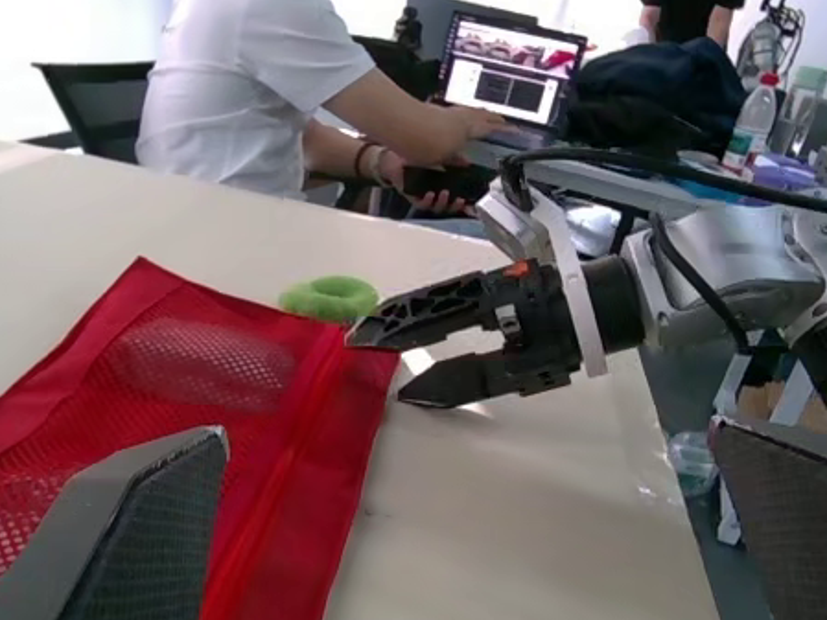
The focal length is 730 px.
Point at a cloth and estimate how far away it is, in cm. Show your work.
Position in the image: (256, 45)
Endpoints: (161, 44), (337, 92)
Apparent size = √((337 - 161)² + (92 - 44)²) = 182 px
True size ≈ 24.8 cm
Distance from the camera = focal length × true size / apparent size = 730 × 24.8 / 182 = 99.5 cm
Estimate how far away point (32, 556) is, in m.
0.066
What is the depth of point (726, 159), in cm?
131.9
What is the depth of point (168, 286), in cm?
42.5
